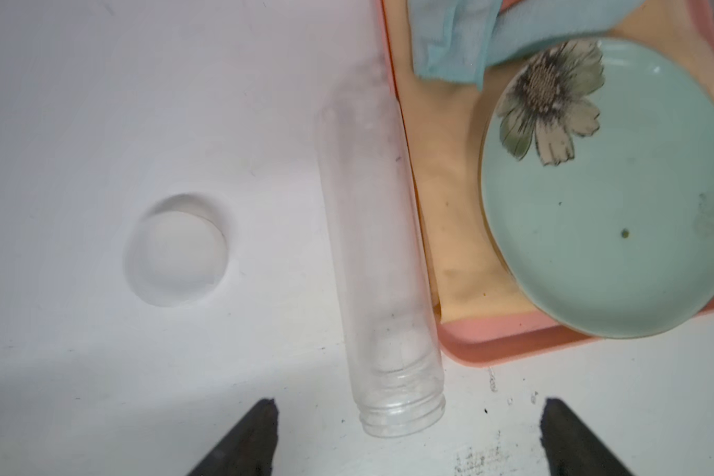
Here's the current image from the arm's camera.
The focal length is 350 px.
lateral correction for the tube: Left.
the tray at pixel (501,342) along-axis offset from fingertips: 5 inches.
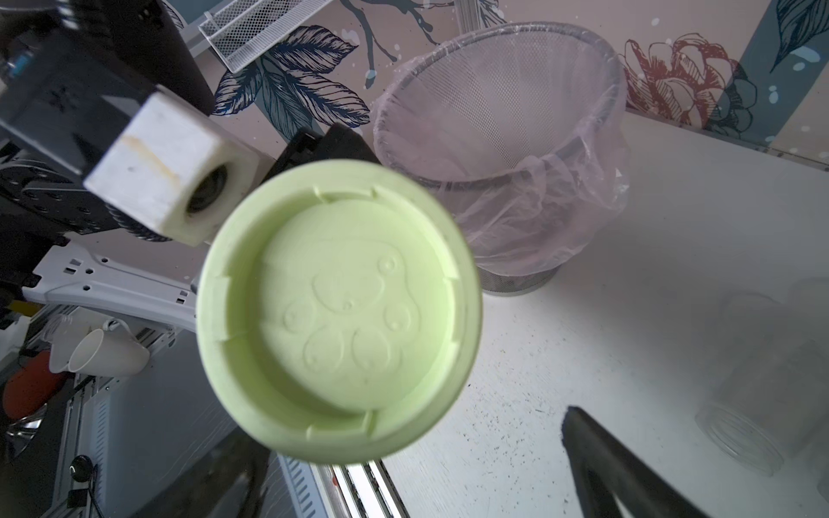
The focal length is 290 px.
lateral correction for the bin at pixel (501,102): Right.
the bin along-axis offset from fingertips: 15 inches.
